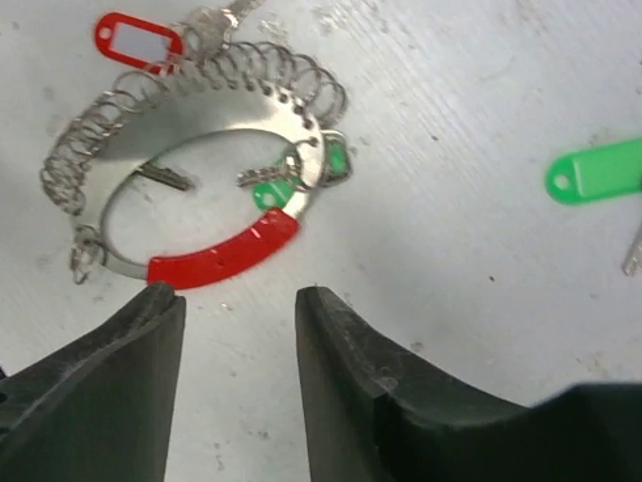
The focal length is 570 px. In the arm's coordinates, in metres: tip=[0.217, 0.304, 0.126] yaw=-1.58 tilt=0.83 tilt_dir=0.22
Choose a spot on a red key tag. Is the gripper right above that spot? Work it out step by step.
Red key tag: at (139, 42)
Spot straight below the gripper: (304, 244)
Gap right in the image ≈ -0.082 m
Gap up in the image ≈ 0.098 m
Image right, in the arm's axes = (cos(yaw), sin(yaw)) = (cos(-1.58), sin(-1.58)) = (-0.009, -1.000)
Image up, in the arm's axes = (-sin(yaw), cos(yaw)) = (1.000, -0.009)
Move = gap right × image right + gap up × image up = -0.082 × (-0.009, -1.000) + 0.098 × (1.000, -0.009) = (0.099, 0.081) m
Goal = tip + move = (0.217, 0.304) + (0.099, 0.081) = (0.316, 0.385) m
Length of the move = √(0.099² + 0.081²) = 0.128 m
Lined up (within 0.02 m)? 0.128 ≥ 0.02, so no
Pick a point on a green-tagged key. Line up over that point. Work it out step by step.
Green-tagged key: at (598, 173)
Spot straight below the gripper: (304, 244)
Gap right in the image ≈ 0.124 m
Gap up in the image ≈ 0.033 m
Image right, in the arm's axes = (cos(yaw), sin(yaw)) = (cos(-1.58), sin(-1.58)) = (-0.009, -1.000)
Image up, in the arm's axes = (-sin(yaw), cos(yaw)) = (1.000, -0.009)
Move = gap right × image right + gap up × image up = 0.124 × (-0.009, -1.000) + 0.033 × (1.000, -0.009) = (0.032, -0.124) m
Goal = tip + move = (0.217, 0.304) + (0.032, -0.124) = (0.249, 0.180) m
Length of the move = √(0.032² + (-0.124)²) = 0.128 m
Already lined up (within 0.02 m)? 0.128 ≥ 0.02, so no
